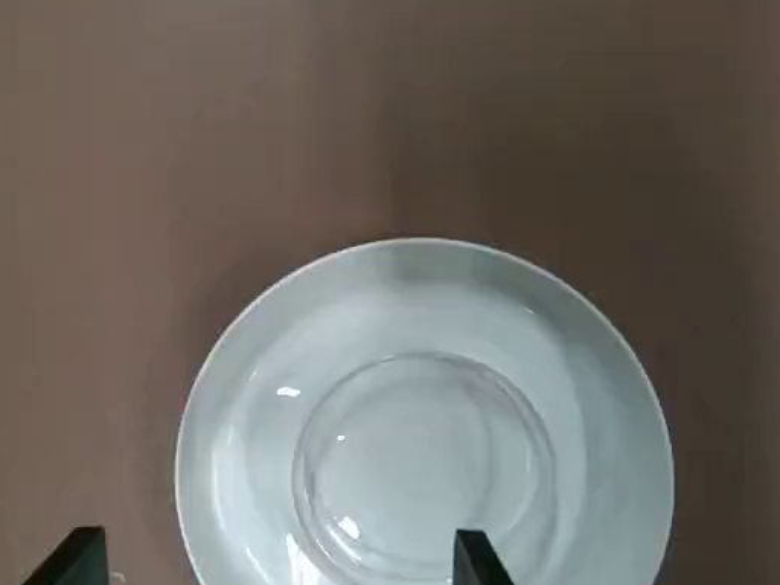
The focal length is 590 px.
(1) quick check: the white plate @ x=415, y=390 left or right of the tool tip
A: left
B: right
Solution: B
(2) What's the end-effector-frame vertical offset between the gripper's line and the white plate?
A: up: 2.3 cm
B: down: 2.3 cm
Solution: A
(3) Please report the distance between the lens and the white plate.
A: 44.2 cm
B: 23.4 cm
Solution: B
